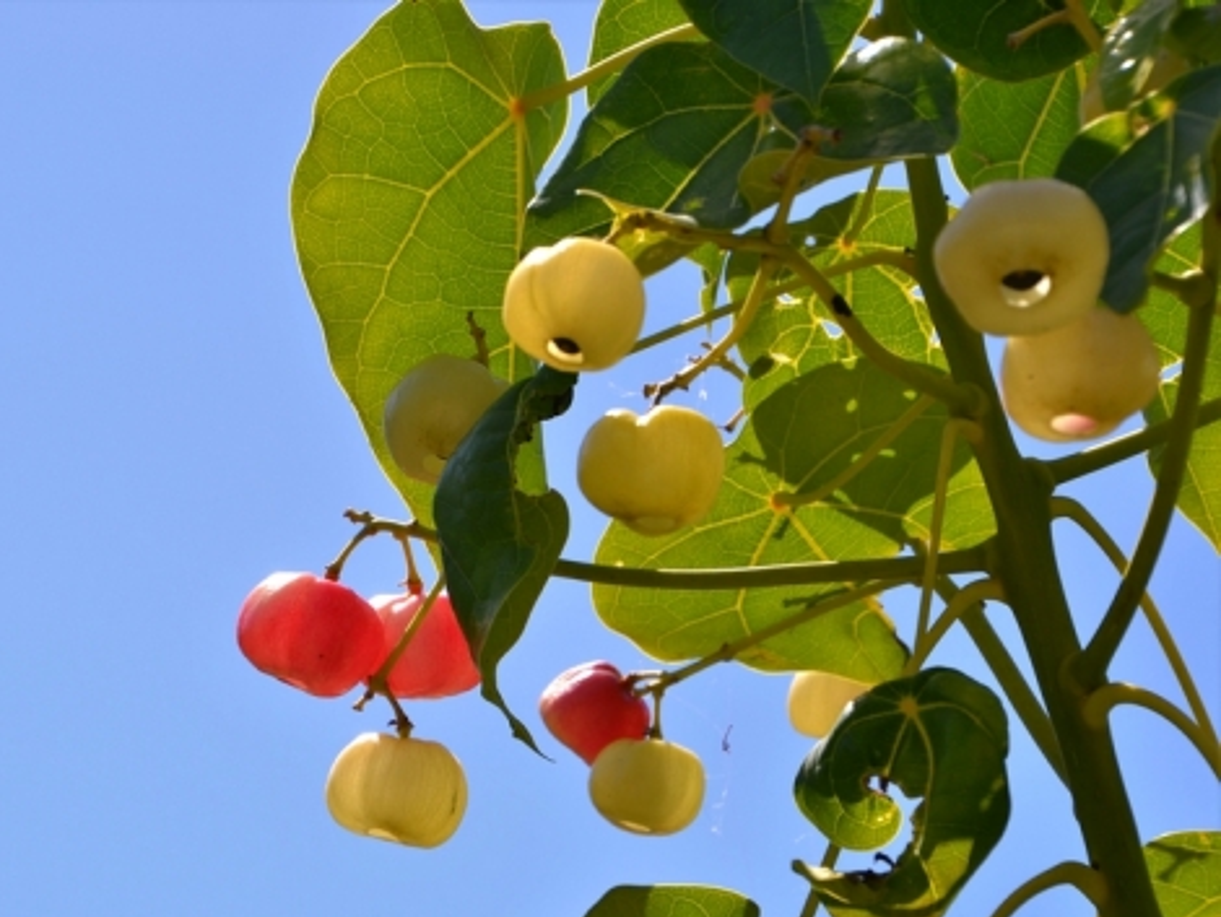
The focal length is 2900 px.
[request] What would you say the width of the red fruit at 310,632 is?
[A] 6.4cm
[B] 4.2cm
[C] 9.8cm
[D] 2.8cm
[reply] D
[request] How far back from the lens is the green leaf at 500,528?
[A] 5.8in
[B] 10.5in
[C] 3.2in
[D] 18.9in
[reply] D
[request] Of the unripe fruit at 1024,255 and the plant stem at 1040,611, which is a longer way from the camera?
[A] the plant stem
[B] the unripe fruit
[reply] A
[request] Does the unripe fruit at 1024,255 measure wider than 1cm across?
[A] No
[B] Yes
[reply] B
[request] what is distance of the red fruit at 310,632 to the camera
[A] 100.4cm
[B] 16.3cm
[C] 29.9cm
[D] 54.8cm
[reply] D
